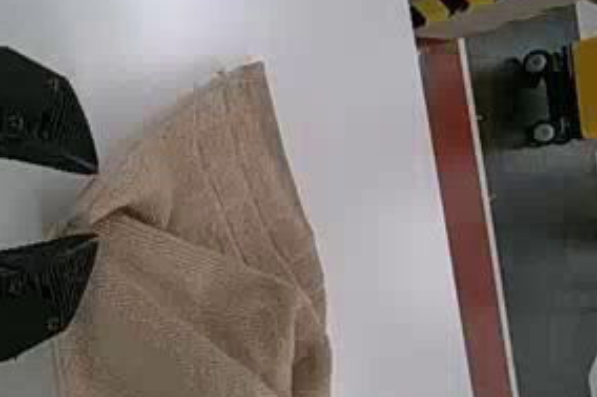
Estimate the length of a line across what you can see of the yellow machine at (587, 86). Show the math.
Physical size ≈ 69.8 cm
Edge pixels: (581, 42), (595, 138)
Size in pixels = √((595 - 581)² + (138 - 42)²) = 97 px
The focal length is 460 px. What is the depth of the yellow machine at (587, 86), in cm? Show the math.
Distance from the camera = focal length · physical size / size in pixels = 460 · 69.8 / 97 = 331.0 cm
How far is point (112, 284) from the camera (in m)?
0.246
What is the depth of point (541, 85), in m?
3.891
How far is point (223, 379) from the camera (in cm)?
26.7
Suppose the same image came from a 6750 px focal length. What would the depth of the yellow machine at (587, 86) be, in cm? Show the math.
Distance from the camera = focal length · physical size / size in pixels = 6750 · 69.8 / 97 = 4857.2 cm
